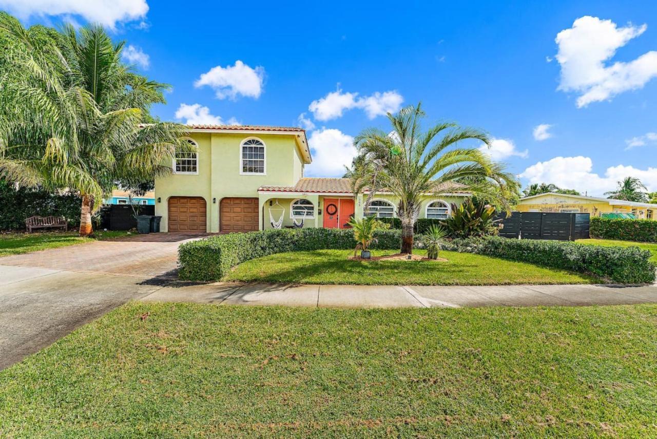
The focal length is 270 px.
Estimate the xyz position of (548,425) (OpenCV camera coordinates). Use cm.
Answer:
(193, 181, 235)

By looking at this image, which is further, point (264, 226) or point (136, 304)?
point (264, 226)

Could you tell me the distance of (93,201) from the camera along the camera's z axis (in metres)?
13.6

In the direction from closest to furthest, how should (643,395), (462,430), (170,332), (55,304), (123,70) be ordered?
(462,430) < (643,395) < (170,332) < (55,304) < (123,70)

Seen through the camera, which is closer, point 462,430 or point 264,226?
point 462,430

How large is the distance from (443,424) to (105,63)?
64.5ft

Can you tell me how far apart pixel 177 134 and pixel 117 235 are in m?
6.49

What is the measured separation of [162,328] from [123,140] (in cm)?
1356

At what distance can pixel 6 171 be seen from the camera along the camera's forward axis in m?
11.9

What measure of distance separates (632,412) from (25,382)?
19.7 ft

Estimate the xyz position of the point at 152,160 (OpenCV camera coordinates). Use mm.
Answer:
(-9384, -3124, 14273)

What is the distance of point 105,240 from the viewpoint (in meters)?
13.1

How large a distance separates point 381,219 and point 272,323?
41.4ft

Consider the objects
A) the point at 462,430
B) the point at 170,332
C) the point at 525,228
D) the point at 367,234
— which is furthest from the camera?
the point at 525,228

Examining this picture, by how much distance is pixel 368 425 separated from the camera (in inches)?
91.3

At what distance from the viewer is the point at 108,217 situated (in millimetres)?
17219

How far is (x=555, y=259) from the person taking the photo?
27.2ft

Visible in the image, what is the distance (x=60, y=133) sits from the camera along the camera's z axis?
11.3 meters

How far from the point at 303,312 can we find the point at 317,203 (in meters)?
11.4

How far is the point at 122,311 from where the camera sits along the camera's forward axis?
14.8 ft

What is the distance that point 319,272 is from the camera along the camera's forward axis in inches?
281

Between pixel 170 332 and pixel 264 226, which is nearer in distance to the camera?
pixel 170 332

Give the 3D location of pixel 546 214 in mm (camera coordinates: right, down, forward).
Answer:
(14154, -333, 17328)
